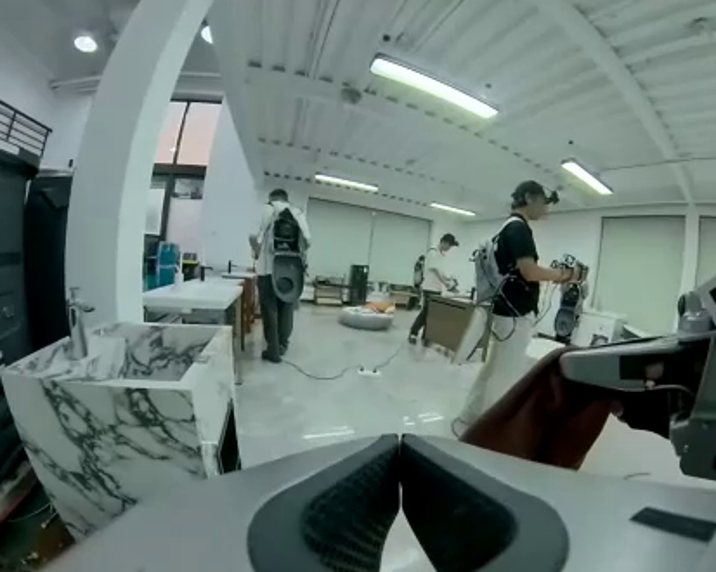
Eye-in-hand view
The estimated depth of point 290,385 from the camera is 212 centimetres.
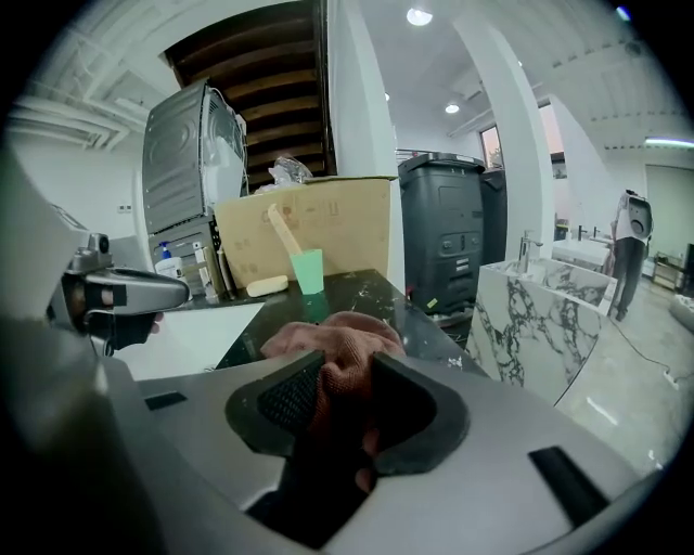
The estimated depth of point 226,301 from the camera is 38 centimetres.
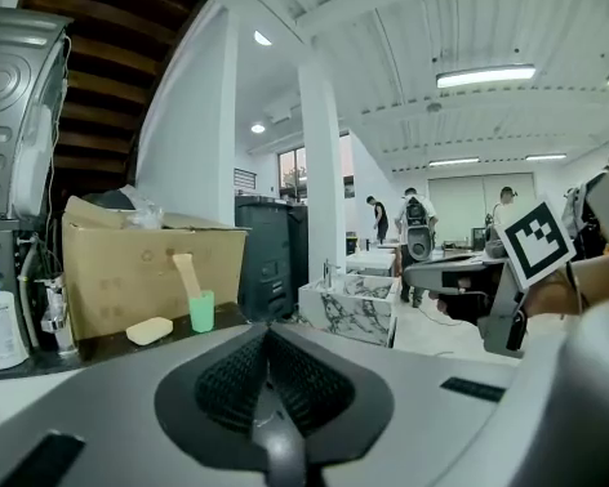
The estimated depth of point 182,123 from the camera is 101 centimetres.
